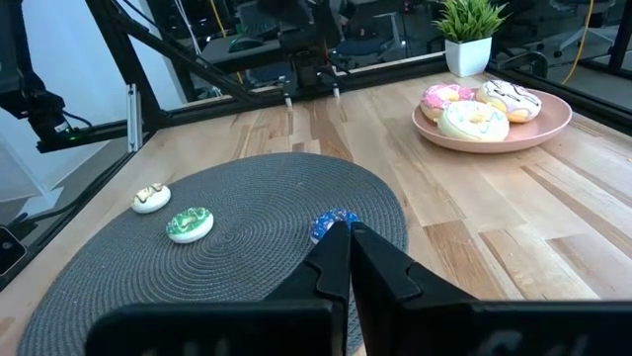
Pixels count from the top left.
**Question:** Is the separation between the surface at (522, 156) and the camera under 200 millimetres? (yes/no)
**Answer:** No

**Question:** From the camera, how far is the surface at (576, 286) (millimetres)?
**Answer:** 230 millimetres

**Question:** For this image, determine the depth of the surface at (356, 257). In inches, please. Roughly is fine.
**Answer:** 3 inches

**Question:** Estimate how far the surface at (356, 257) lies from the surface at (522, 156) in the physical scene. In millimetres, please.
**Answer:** 378 millimetres

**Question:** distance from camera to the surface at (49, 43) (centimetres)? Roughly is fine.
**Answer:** 230 centimetres

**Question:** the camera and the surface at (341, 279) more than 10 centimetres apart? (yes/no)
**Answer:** No

